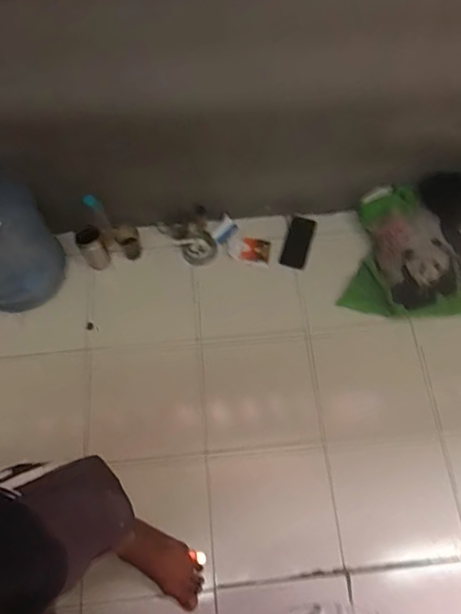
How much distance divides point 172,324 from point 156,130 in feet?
1.658

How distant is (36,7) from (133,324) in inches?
30.41

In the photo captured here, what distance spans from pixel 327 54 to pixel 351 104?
0.469ft

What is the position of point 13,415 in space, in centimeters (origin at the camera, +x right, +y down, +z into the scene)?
(-55.1, 27.5, 130.5)

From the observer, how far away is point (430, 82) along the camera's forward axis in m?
1.060

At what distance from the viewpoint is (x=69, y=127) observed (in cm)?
113.9

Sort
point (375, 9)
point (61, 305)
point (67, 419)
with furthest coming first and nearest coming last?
point (61, 305)
point (67, 419)
point (375, 9)

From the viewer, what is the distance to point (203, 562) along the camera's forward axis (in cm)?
116.7

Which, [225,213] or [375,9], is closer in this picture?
[375,9]

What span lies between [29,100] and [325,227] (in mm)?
837

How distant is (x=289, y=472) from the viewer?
4.179 ft

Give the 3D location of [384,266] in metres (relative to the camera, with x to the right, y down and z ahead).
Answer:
(0.421, -0.111, 1.374)

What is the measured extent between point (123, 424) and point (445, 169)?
1.099 meters

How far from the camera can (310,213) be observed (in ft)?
4.846

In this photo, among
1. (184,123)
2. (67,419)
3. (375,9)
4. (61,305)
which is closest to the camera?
(375,9)

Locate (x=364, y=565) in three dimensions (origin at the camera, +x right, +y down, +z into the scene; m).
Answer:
(0.302, 0.584, 1.151)

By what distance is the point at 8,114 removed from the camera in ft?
3.577

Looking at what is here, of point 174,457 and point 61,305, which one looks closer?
point 174,457

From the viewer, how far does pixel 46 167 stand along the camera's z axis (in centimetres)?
122.7

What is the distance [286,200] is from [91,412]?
77.2cm

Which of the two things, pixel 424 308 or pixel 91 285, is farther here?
pixel 91 285

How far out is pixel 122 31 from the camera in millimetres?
945

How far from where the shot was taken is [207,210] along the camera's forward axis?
4.772 feet
